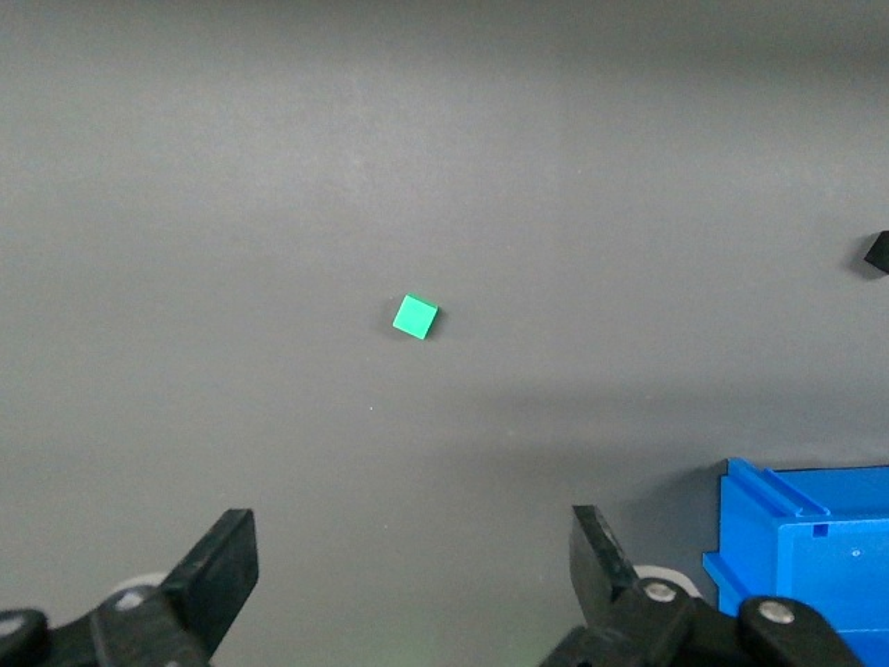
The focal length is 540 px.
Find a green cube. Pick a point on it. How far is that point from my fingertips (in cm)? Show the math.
Where the fingertips would meet: at (415, 543), depth ≈ 16.4 cm
Green cube: at (414, 316), depth ≈ 56.3 cm
Forward = object depth - fingertip depth = 56.3 - 16.4 = 39.9 cm
Right of the fingertips ≈ -2.5 cm
Down from the fingertips ≈ -8.7 cm
Total distance = √(forward² + right² + down²) = √(39.9² + (-2.5)² + (-8.7)²) = 40.9 cm
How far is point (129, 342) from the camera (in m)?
0.604
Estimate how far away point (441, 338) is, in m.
0.595
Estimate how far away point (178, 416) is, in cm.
61.9
